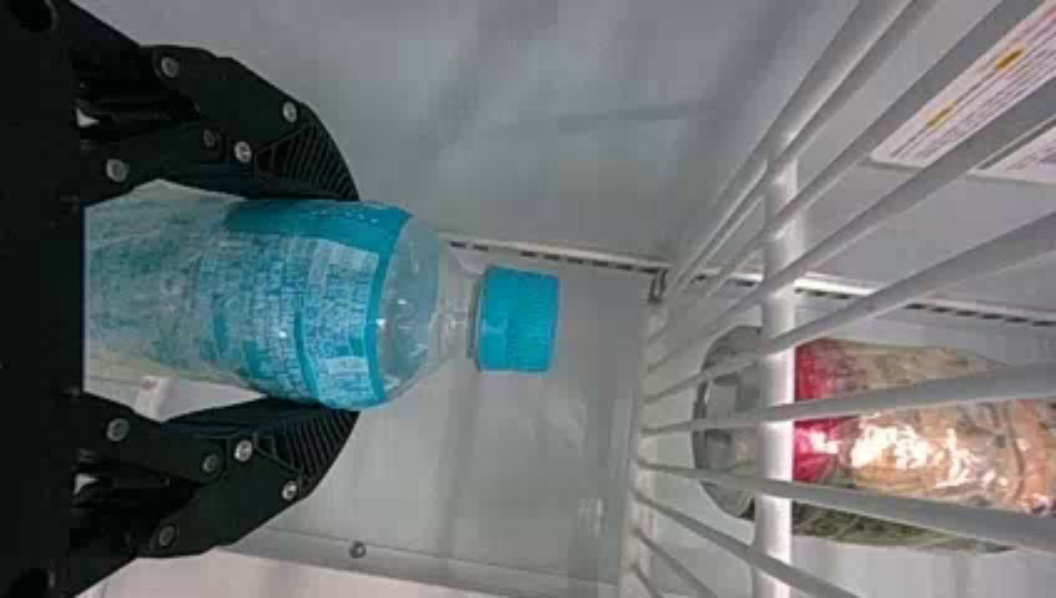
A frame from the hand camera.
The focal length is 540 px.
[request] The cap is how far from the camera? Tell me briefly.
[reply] Roughly 16.5cm from the viewpoint.
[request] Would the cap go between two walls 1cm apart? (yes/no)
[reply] no
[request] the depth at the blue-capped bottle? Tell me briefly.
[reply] Maybe 14.4cm.
